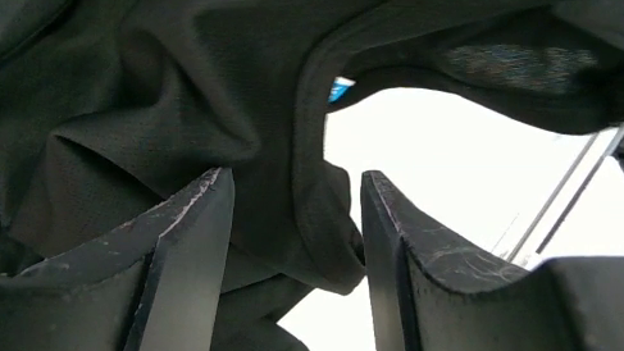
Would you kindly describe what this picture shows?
A gripper's two dark fingers are positioned over a crumpled piece of black fabric, with a bright white surface visible beside it.
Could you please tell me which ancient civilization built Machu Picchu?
The Inca
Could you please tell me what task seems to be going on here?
Handling or folding dark fabric
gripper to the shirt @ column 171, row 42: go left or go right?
left
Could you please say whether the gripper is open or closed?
It is open
